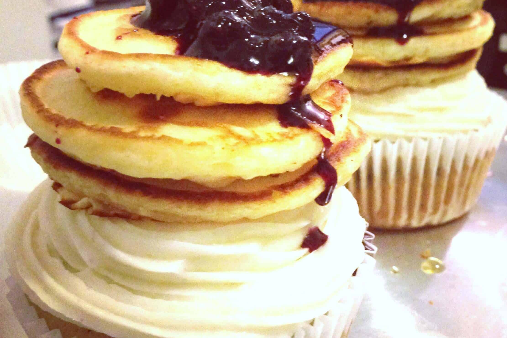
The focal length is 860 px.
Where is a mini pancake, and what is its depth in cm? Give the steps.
Pixel: (193, 195)
Endpoints: (59, 192), (346, 181)
Span in pixels = sqrt((346 - 59)**2 + (192 - 181)**2) = 287 px
Real span ~ 5.8 cm
Depth = focal length * real span / span in pixels = 860 * 5.8 / 287 = 17.4 cm
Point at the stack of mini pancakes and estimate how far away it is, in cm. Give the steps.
Pixel: (177, 139)
Endpoints: (23, 105), (361, 155)
Span in pixels = sqrt((361 - 23)**2 + (155 - 105)**2) = 342 px
Real span ~ 6.8 cm
Depth = focal length * real span / span in pixels = 860 * 6.8 / 342 = 17.1 cm
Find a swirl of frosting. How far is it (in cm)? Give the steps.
Pixel: (185, 273)
Endpoints: (11, 270), (350, 273)
Span in pixels = sqrt((350 - 11)**2 + (273 - 270)**2) = 339 px
Real span ~ 6.9 cm
Depth = focal length * real span / span in pixels = 860 * 6.9 / 339 = 17.5 cm
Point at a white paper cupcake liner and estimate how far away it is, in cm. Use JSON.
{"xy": [427, 175], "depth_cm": 28.0}
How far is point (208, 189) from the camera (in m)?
0.173
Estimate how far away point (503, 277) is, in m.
0.266
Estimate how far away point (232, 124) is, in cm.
17.3
